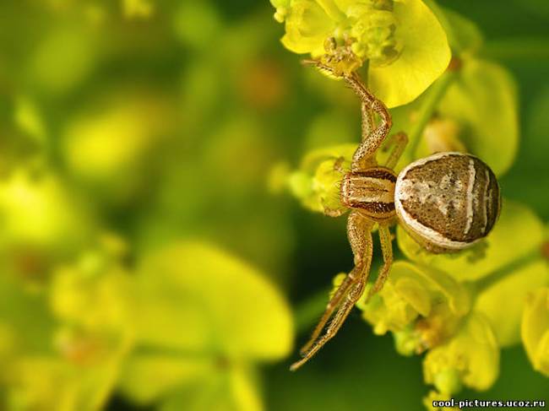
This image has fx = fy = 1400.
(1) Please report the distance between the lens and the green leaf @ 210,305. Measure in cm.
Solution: 9.0 centimetres
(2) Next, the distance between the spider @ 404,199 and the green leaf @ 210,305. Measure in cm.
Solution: 1.9 centimetres
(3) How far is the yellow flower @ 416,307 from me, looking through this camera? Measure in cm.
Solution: 7.4 centimetres
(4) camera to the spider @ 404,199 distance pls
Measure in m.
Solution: 0.076 metres
